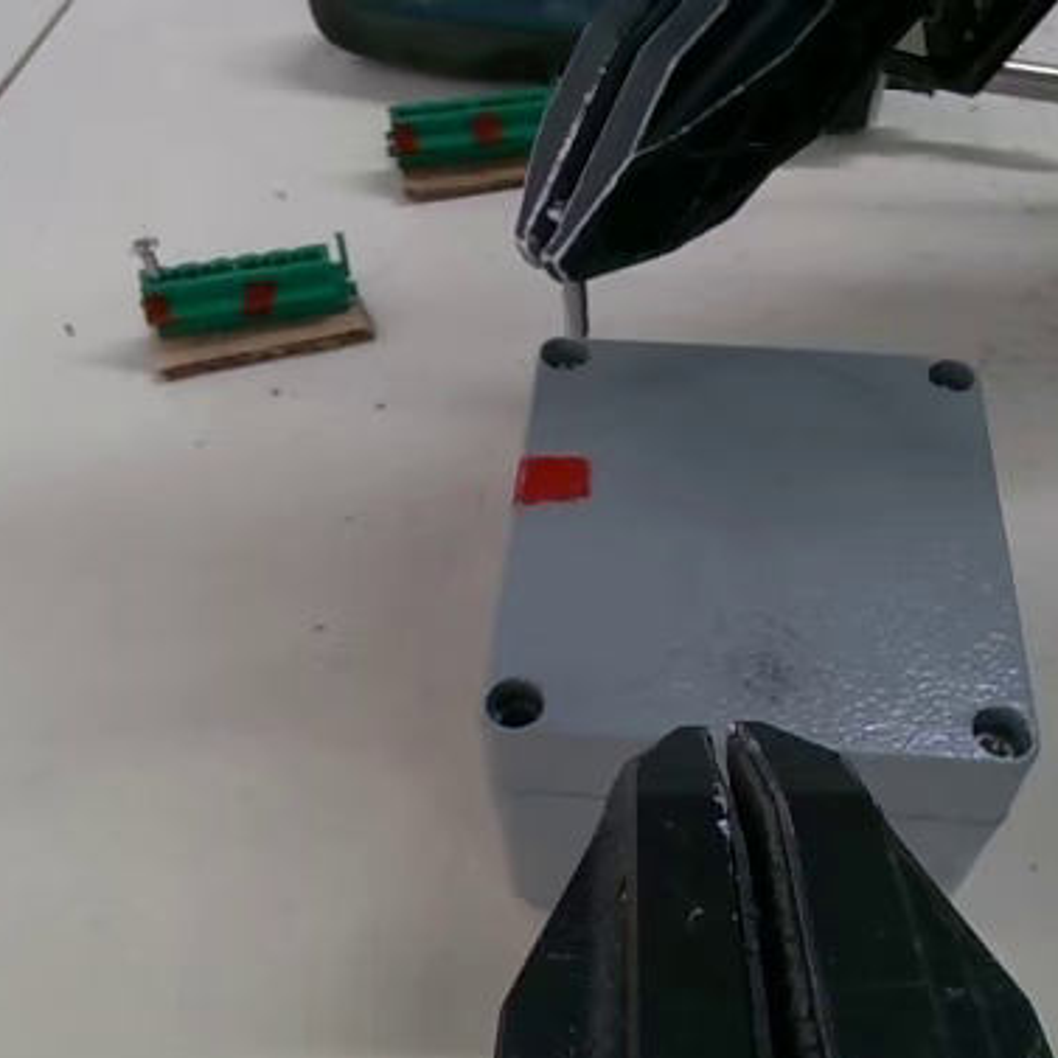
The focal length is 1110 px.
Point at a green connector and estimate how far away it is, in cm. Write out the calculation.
Location: (298, 282)
Endpoints: (145, 305), (350, 272)
Apparent span = sqrt((350 - 145)^2 + (305 - 272)^2) = 208 px
Physical span: about 4.8 cm
Distance from the camera = focal length * physical span / apparent span = 1110 * 4.8 / 208 = 25.6 cm
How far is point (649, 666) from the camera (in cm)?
13.9
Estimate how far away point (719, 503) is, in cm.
15.5
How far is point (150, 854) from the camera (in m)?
0.186
